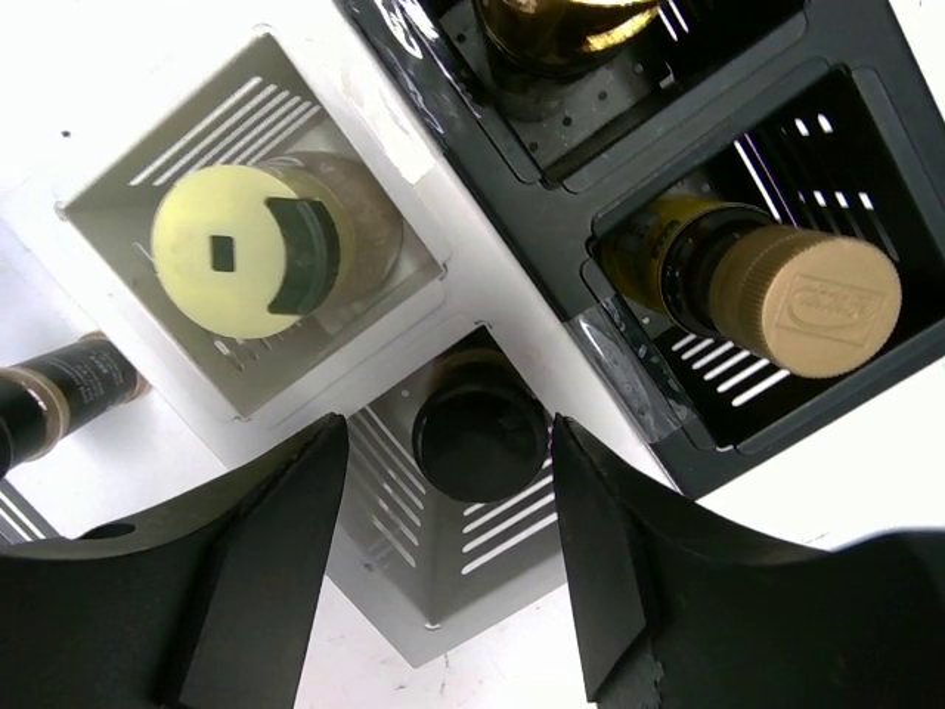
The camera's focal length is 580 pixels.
Query: distance left right from fingers to the tall bottle at (x=808, y=299)?
[1] left by 7.1 centimeters [2] right by 7.1 centimeters
Result: 2
